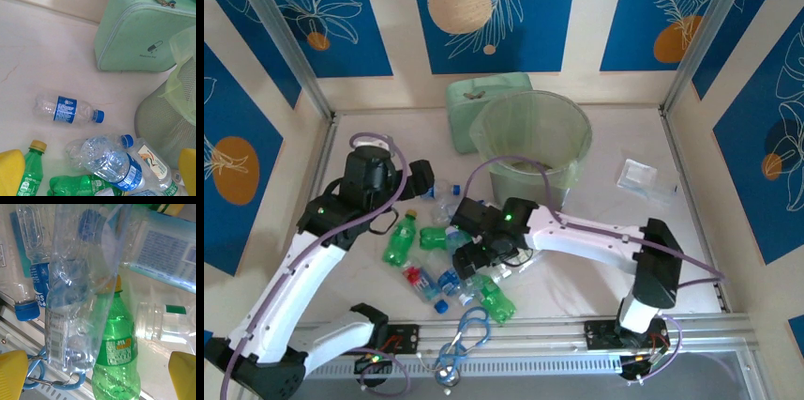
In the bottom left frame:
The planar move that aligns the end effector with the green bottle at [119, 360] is 0.022 m to the right and 0.061 m down.
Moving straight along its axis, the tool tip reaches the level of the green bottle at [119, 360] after 0.055 m.
